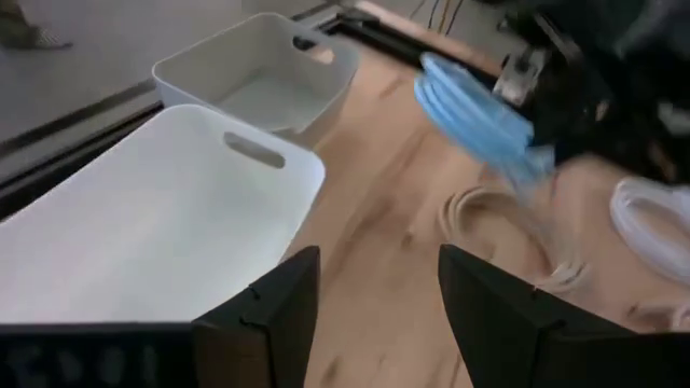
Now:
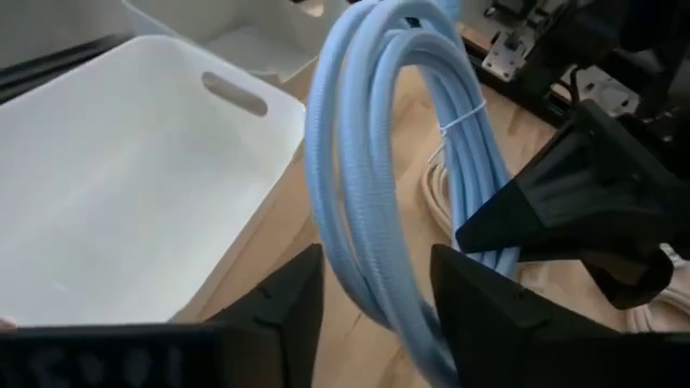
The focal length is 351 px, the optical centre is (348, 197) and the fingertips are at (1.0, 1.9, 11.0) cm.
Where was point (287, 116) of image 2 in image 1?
[303, 166]
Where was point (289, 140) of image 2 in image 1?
[306, 188]
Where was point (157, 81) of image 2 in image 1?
[185, 145]
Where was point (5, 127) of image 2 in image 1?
[58, 205]
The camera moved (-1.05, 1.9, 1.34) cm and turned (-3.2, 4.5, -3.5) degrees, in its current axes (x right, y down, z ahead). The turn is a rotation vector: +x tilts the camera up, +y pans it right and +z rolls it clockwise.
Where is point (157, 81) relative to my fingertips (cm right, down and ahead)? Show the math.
Same point in image 1: (185, 145)
Lens distortion: small
Corrected for the turn = (185, 145) rotated by (3.2, -4.5, 3.5) degrees = (152, 111)
Disparity in y = 111 − 81 = 30 px
Pixels from centre = 111 − 197 = -86 px
Depth = (focal length × move down − pixels from centre × move ahead) ÷ disparity = (351 × 1.9 − (-86) × 1.34) ÷ 30 = (666.9 − (-115.24)) ÷ 30 = 782.14 ÷ 30 = 26.1 cm
Right of the camera ≈ -14.3 cm
Down from the camera ≈ -8.8 cm
Offset = (right, down, depth) − fingertips = (-14.3, -8.8, 26.1) − (1.0, 1.9, 11.0) = (-15.3, -10.7, 15.1) cm
Would the fingertips close on that exact spot? no
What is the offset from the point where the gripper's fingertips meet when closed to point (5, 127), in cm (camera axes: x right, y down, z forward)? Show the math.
Same point in image 1: (58, 205)
Lens distortion: small
Corrected for the turn = (58, 205) rotated by (3.2, -4.5, 3.5) degrees = (8, 165)
Disparity in y = 165 − 127 = 38 px
Pixels from centre = 165 − 197 = -32 px
Depth = (focal length × move down − pixels from centre × move ahead) ÷ disparity = (351 × 1.9 − (-32) × 1.34) ÷ 38 = (666.9 − (-42.88)) ÷ 38 = 709.78 ÷ 38 = 18.7 cm
Right of the camera ≈ -18.5 cm
Down from the camera ≈ -3.8 cm
Offset = (right, down, depth) − fingertips = (-18.5, -3.8, 18.7) − (1.0, 1.9, 11.0) = (-19.5, -5.7, 7.7) cm
Would the fingertips close on that exact spot? no
